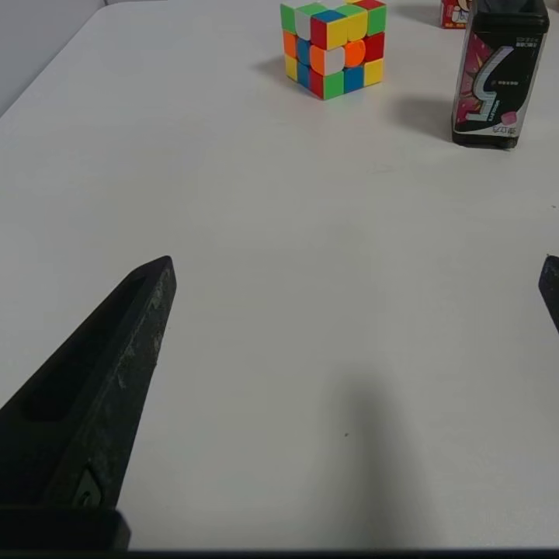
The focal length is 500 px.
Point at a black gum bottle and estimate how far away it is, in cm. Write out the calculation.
Pixel: (499, 78)
Opposite edges: (460, 65), (534, 77)
Size in the image = sqrt((534 - 460)^2 + (77 - 65)^2) = 75 px
Physical size ≈ 4.1 cm
Distance from the camera = focal length * physical size / size in the image = 500 * 4.1 / 75 = 27.3 cm
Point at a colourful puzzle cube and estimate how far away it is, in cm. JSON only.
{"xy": [334, 47], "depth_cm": 34.2}
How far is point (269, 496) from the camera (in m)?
0.170
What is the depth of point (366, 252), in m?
0.252
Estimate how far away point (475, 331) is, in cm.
21.6
